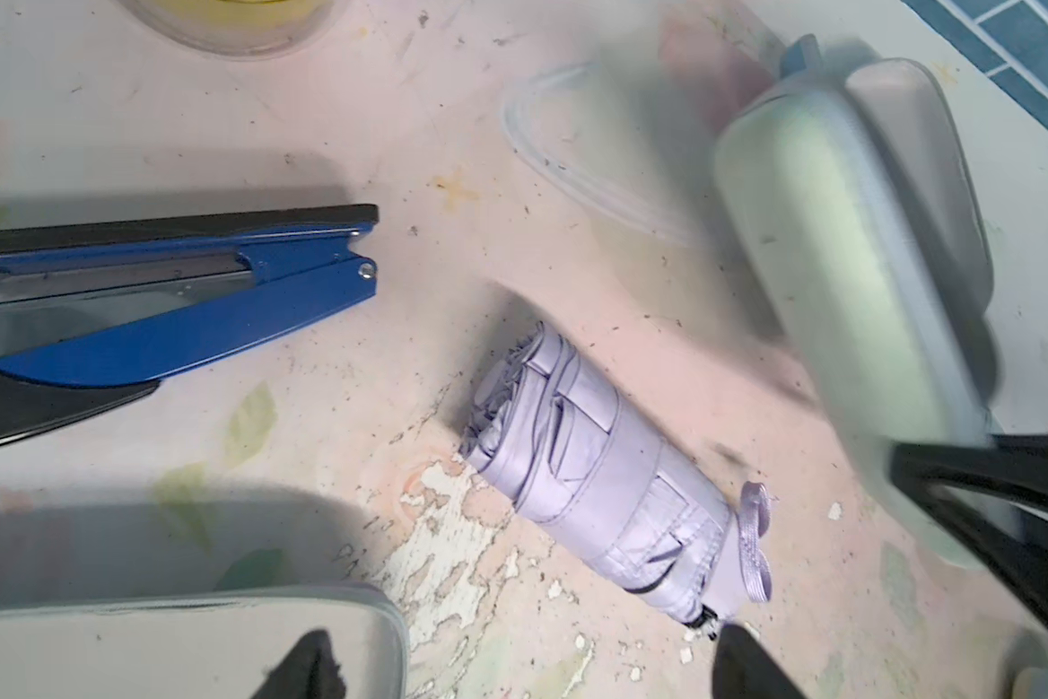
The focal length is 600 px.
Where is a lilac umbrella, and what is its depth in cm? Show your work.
Pixel: (614, 489)
Edges: (575, 555), (666, 435)
Span in the image = √((666 - 575)² + (555 - 435)²) = 151 px
Actual span ≈ 6.5 cm
Depth = focal length × actual span / span in the image = 600 × 6.5 / 151 = 25.8 cm
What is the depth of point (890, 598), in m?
0.38
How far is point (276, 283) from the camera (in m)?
0.23
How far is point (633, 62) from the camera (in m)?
0.36
